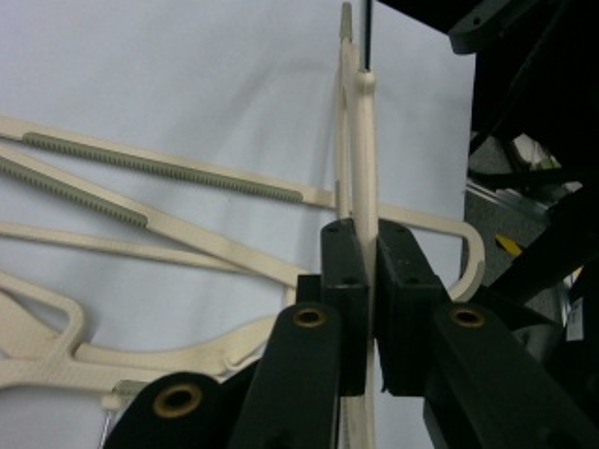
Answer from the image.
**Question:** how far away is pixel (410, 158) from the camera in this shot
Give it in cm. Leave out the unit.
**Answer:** 31.0

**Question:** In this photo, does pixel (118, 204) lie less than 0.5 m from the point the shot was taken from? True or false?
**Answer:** true

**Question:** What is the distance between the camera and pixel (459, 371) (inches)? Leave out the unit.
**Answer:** 2.3

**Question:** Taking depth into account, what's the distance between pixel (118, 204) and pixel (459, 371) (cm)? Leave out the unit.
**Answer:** 20.1

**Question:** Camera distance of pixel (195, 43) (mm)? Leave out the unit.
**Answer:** 299

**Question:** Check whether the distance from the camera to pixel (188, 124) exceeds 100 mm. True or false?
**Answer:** true

